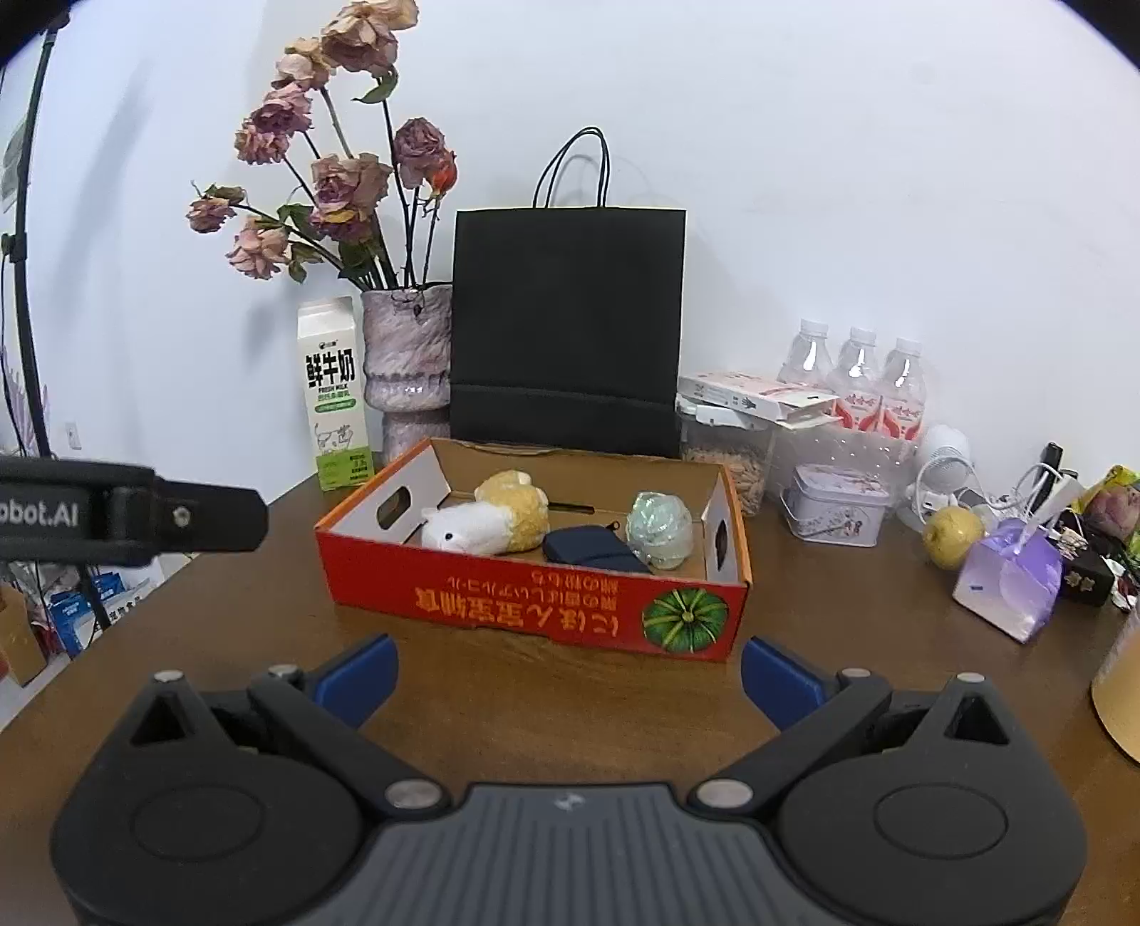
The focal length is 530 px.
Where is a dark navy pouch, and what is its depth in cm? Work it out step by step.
Position in the image: (591, 548)
Endpoints: (542, 540), (632, 551)
Apparent size = sqrt((632 - 542)**2 + (551 - 540)**2) = 91 px
Physical size ~ 8.0 cm
Distance = focal length * physical size / apparent size = 530 * 8.0 / 91 = 46.6 cm
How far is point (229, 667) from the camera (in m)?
0.332
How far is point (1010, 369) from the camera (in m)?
0.500
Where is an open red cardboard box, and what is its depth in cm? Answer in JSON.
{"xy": [498, 592], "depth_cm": 37.2}
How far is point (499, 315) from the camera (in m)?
0.539
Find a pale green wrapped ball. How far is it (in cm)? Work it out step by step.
Position in the image: (658, 526)
Endpoints: (624, 531), (694, 531)
Apparent size = 694 - 624 = 70 px
Physical size ~ 6.3 cm
Distance = focal length * physical size / apparent size = 530 * 6.3 / 70 = 47.7 cm
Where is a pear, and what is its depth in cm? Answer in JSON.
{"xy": [950, 538], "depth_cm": 45.0}
